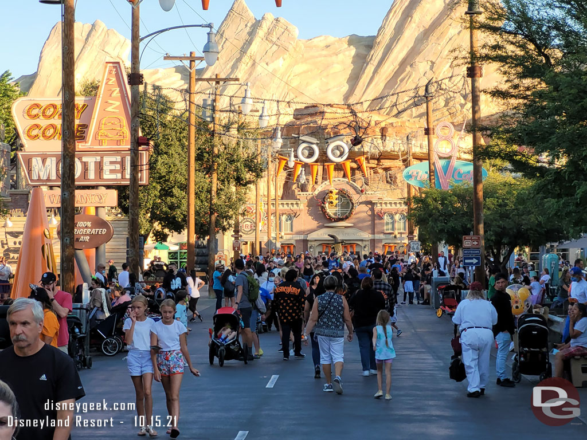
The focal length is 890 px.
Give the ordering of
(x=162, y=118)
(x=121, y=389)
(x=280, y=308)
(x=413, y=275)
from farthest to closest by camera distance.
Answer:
(x=162, y=118) > (x=413, y=275) > (x=280, y=308) > (x=121, y=389)

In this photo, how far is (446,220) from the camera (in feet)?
132

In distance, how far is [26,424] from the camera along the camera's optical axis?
5234mm

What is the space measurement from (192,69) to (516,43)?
19.1 metres

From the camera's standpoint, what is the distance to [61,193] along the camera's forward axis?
59.6ft

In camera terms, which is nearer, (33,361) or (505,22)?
(33,361)

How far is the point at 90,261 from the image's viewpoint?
3086 centimetres

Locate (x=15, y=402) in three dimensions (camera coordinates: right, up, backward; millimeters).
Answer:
(-1204, -792, -3859)

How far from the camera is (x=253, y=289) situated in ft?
58.5

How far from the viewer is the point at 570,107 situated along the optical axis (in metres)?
14.5

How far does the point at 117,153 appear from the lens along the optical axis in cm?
3002

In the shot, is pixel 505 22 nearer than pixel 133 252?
Yes

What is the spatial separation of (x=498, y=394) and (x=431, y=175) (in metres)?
29.7

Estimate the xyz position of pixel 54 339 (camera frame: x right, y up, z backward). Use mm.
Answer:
(-2894, -1445, -10766)

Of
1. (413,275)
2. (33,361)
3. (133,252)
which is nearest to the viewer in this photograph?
(33,361)

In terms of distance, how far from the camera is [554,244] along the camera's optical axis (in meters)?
48.1

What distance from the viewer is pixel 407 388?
13102 mm

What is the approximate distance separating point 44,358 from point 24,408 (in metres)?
0.30

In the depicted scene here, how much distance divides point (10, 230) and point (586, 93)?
4093cm

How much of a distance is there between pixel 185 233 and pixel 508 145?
52837 millimetres

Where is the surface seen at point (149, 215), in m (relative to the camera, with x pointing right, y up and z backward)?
(-7.24, 0.22, -44.69)

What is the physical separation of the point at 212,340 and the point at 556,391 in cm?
623

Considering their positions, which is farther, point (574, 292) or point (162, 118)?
point (162, 118)
